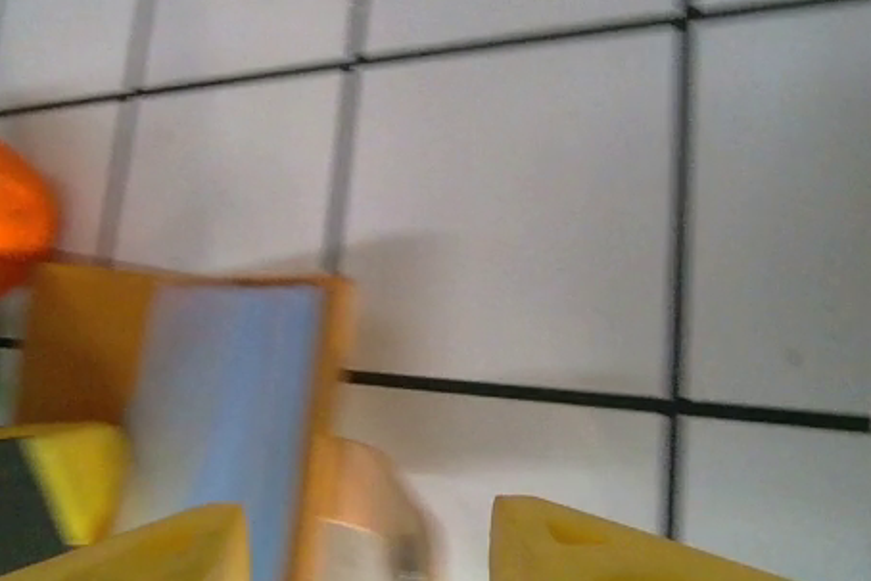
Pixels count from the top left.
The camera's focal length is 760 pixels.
<question>Relative to my fingertips, how far to the side is the holder @ <215, 418>? In centimeters, please. Return JSON. Use signs: + is right.</question>
<answer>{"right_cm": -4.0}</answer>
<question>What's the forward offset of the holder @ <215, 418> from the fingertips along the tool axis? In centimeters, please. Return JSON.</question>
<answer>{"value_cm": 10.6}</answer>
